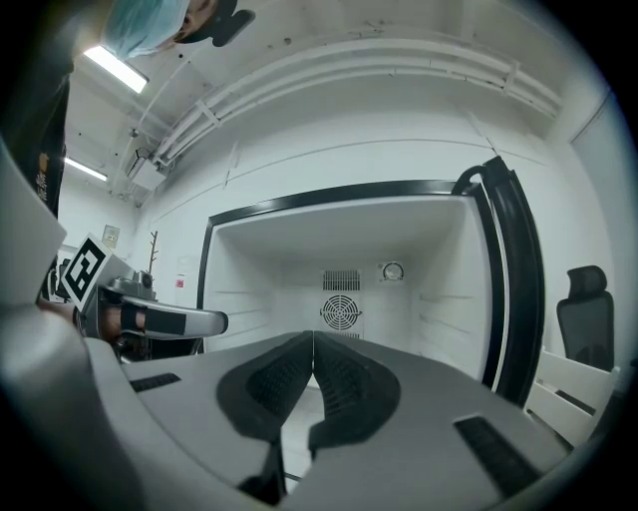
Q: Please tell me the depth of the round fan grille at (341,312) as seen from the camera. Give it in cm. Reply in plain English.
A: Seen from the camera, the round fan grille at (341,312) lies at a depth of 32.6 centimetres.
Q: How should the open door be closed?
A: Push it gently, keeping the gripper clear.
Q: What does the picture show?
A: A fisheye view from a gripper facing an open, empty fridge-like cabinet in a white room, with a masked person at the upper left and an office chair on the right.
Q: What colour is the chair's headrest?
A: The chair's headrest is black.
